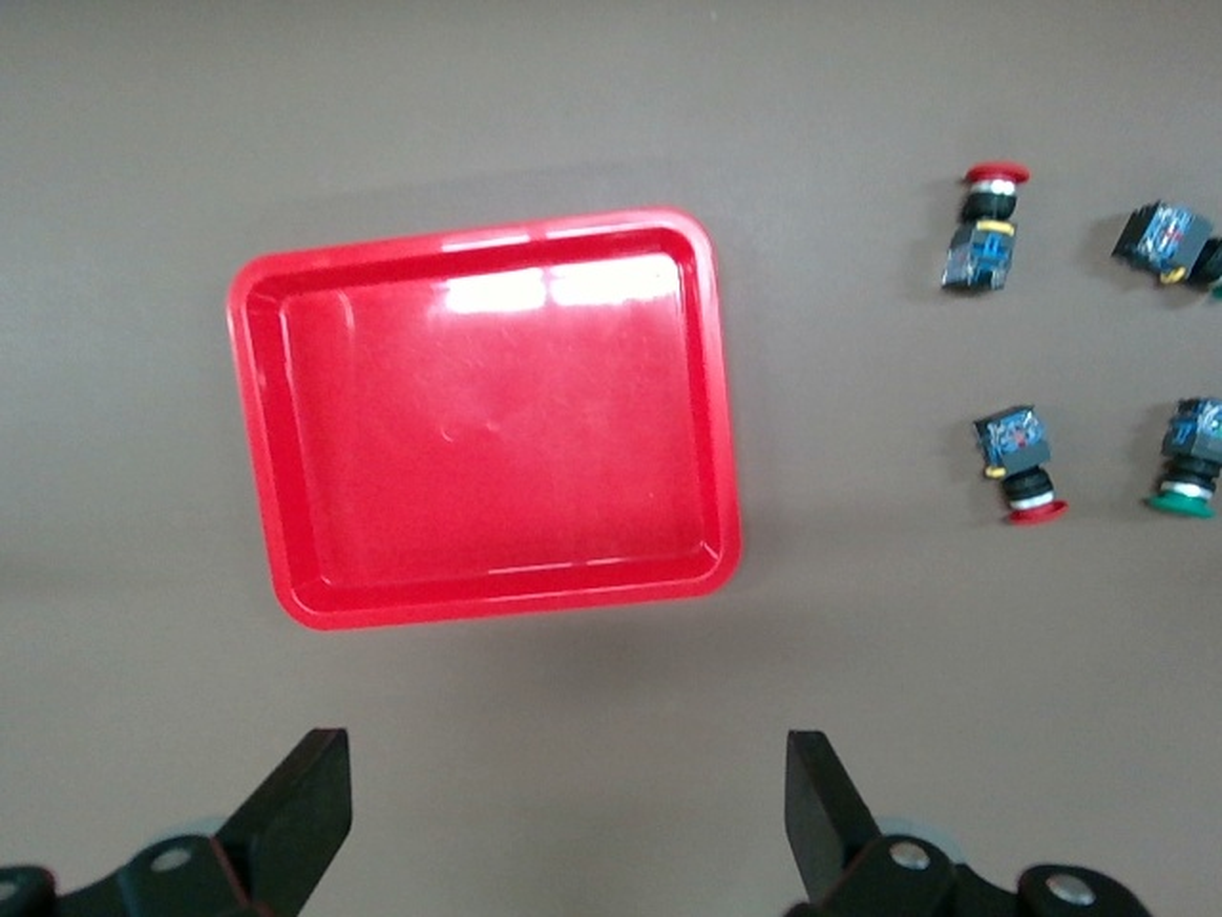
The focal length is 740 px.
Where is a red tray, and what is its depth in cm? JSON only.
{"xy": [485, 419], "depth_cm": 53.4}
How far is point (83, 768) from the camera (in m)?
0.586
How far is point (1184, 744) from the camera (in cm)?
54.7
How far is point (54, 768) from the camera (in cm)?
58.7
